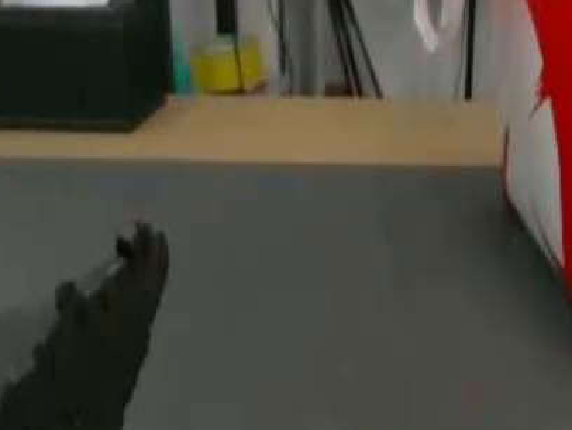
distance camera the surface at (554, 385)
Report lengths in cm. No need to be exact. -> 35
Which is closer to where the photo was taken from, the surface at (393, 299) or the surface at (333, 155)? -> surface at (393, 299)
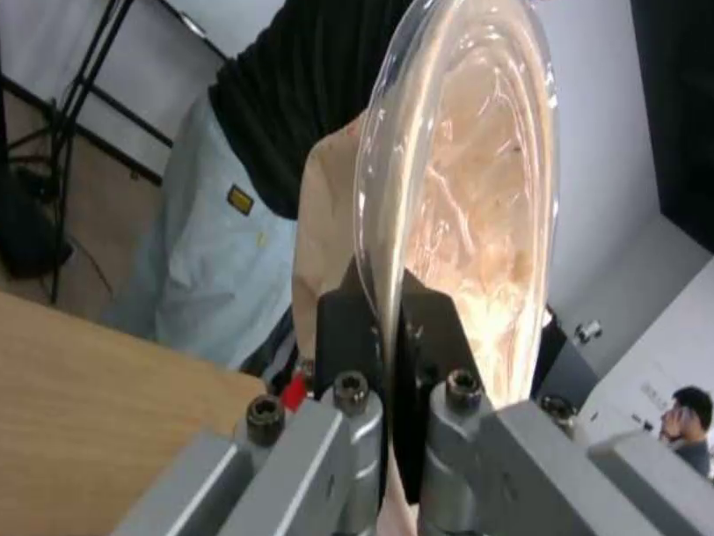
distance camera the surface at (212, 42)
Report lengths in cm. No need to be exact. -> 229
Which is closer to where the photo was taken from, the surface at (69, 411) or the surface at (242, 73)? -> surface at (69, 411)
